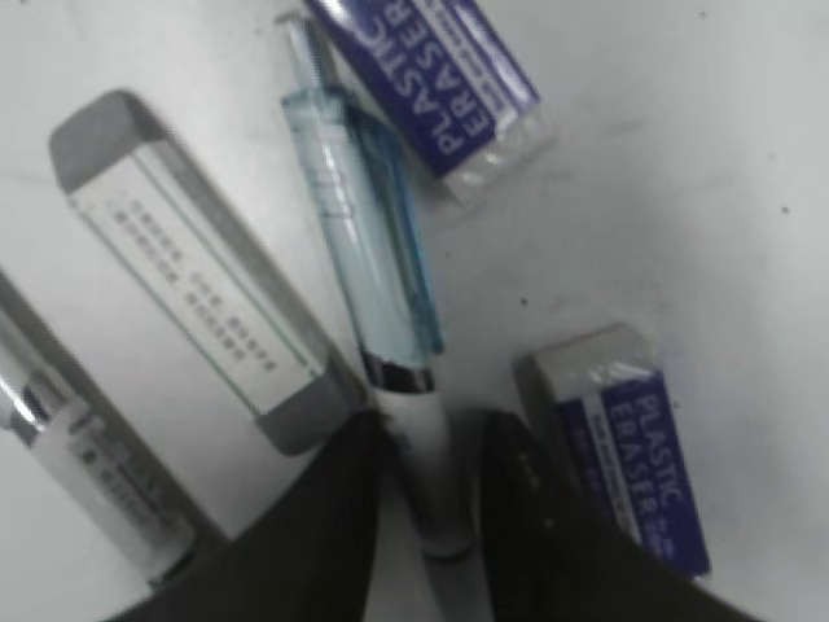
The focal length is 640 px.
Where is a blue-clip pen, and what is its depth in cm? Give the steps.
Location: (320, 110)
Opposite edges: (345, 293), (403, 274)
Size in pixels = sqrt((403 - 345)^2 + (293 - 274)^2) = 61 px
Actual size: about 1.0 cm
Depth = focal length * actual size / size in pixels = 640 * 1.0 / 61 = 10.5 cm
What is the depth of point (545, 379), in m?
0.115
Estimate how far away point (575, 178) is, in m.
0.110
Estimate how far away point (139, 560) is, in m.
0.109
